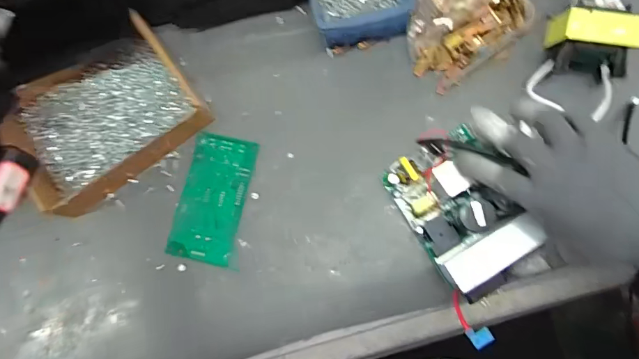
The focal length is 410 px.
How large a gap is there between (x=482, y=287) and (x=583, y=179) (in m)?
0.11

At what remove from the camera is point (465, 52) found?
389mm

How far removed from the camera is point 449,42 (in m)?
0.39

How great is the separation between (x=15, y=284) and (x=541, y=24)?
1.885ft

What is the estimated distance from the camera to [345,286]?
1.235ft

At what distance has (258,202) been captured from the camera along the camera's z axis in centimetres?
40.0

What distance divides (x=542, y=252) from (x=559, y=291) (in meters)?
0.07

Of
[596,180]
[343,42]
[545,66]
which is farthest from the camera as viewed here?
[343,42]

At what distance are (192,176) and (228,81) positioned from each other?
105 millimetres

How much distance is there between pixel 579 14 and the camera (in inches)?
12.86

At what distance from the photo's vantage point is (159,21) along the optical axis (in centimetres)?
44.5

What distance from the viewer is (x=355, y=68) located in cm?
40.9

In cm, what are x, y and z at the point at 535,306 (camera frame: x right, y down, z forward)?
(19.6, 11.5, 35.6)

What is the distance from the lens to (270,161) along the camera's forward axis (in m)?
0.41

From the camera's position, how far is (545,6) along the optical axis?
392mm

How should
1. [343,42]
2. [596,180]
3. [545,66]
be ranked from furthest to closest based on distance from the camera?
[343,42] → [545,66] → [596,180]

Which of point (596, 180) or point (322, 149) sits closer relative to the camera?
point (596, 180)

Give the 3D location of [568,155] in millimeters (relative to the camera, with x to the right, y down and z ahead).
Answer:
(178, -17, 275)

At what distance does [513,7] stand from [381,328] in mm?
338

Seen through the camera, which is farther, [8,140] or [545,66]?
[8,140]

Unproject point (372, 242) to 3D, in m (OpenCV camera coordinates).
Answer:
(0.050, 0.059, 0.379)
